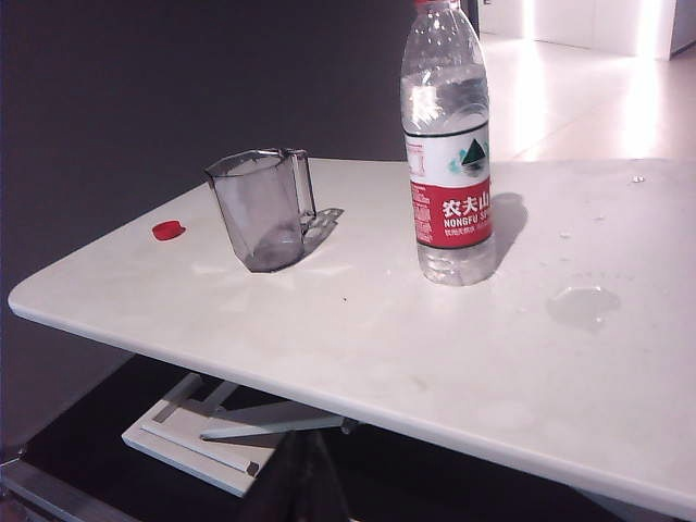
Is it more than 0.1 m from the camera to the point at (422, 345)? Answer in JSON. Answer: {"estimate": true}
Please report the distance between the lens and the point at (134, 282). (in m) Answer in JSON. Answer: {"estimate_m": 0.513}
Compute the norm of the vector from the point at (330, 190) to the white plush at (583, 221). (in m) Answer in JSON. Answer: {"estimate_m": null}
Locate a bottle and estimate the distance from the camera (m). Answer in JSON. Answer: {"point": [449, 162], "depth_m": 0.353}
